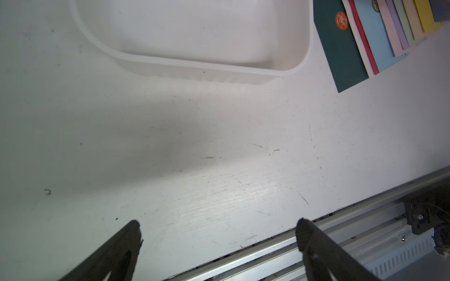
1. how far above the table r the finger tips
The drop is 12.2 cm.
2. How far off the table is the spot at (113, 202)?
Its height is 0.0 cm.
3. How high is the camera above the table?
The camera is at 21.6 cm.
